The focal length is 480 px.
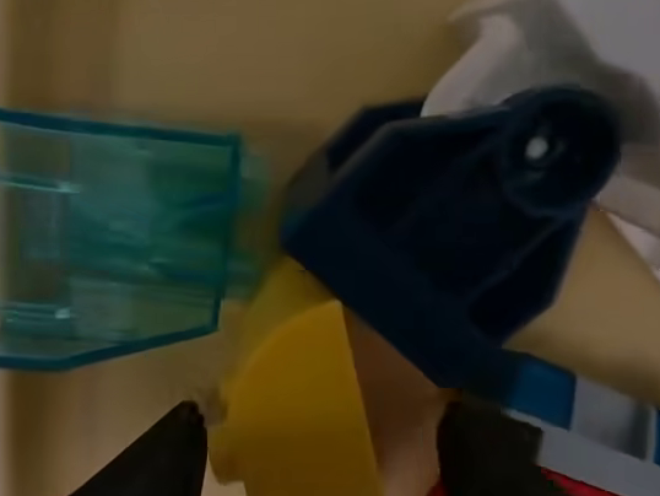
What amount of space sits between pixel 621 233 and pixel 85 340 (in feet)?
0.351

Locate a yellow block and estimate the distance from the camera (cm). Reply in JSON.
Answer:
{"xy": [303, 427], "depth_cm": 7.1}

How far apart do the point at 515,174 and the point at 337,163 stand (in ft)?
0.088

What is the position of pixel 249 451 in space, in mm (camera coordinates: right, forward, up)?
(-12, 71, -31)

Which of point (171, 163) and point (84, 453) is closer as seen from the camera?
point (171, 163)

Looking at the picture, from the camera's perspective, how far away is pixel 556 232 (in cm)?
6.5

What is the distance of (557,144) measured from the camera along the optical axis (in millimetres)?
64

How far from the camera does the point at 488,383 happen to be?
0.091 metres

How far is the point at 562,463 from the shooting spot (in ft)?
0.284

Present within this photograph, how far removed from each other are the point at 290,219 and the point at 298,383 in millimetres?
24

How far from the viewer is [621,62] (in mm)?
62

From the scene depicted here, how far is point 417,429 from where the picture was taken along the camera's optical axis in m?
0.106

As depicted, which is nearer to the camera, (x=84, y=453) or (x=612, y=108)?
(x=612, y=108)

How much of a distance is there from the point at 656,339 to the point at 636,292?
0.046ft

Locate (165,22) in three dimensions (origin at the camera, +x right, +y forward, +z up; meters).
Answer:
(-0.029, 0.083, 0.039)

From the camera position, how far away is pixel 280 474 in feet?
0.235

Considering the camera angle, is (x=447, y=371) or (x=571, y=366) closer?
(x=447, y=371)

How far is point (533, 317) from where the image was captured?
0.225 feet
